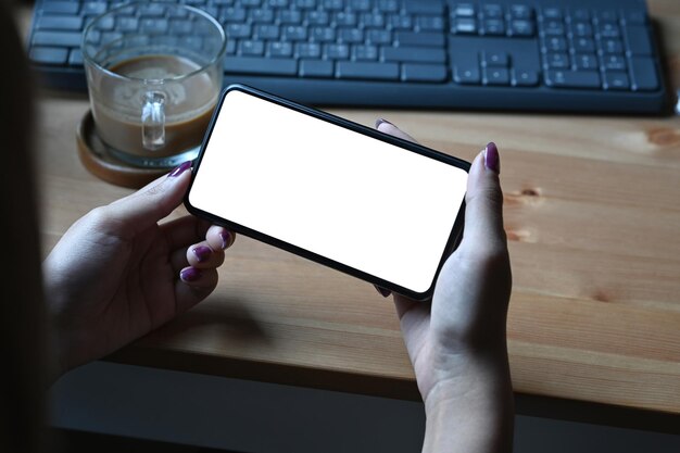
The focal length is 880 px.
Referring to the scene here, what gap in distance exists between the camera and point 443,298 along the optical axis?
0.59 m

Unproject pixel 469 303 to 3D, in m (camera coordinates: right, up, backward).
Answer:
(0.09, -0.05, -0.58)

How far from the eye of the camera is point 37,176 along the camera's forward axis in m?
0.31

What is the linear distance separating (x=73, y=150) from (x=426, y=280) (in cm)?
33

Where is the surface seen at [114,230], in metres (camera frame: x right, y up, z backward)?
(-0.16, 0.00, -0.62)

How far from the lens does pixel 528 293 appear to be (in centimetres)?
67

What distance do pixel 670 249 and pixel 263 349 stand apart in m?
0.33

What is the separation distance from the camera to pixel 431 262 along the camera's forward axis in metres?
0.61

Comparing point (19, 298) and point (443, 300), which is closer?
point (19, 298)

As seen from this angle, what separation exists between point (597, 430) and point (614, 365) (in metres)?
0.10

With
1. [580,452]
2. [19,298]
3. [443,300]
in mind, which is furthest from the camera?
[580,452]

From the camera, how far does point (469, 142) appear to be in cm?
76

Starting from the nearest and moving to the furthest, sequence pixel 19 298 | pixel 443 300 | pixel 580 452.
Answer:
pixel 19 298
pixel 443 300
pixel 580 452

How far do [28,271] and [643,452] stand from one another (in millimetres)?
588

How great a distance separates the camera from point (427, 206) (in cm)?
62

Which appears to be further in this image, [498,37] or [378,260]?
[498,37]

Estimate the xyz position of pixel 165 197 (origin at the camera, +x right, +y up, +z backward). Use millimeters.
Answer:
(-123, 21, -621)

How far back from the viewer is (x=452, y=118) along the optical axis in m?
0.78

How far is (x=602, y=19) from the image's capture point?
0.82 m

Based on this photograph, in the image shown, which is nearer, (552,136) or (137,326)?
(137,326)

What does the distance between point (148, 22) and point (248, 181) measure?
240 mm

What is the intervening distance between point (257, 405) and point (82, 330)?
20cm

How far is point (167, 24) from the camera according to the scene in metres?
0.78
